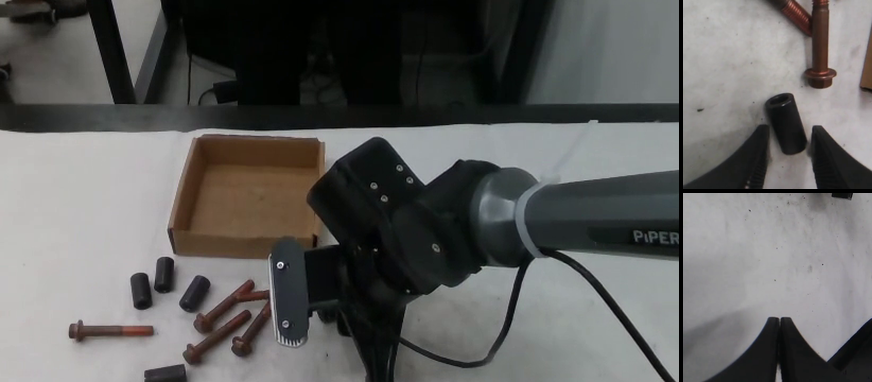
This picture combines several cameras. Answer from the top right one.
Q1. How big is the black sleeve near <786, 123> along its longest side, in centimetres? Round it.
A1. 4 cm.

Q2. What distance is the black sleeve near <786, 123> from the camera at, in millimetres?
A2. 109 mm.

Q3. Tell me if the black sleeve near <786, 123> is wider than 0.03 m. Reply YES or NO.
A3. NO.

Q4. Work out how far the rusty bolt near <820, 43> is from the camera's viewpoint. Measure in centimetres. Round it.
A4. 11 cm.

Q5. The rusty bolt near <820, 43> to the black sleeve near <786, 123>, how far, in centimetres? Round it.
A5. 5 cm.

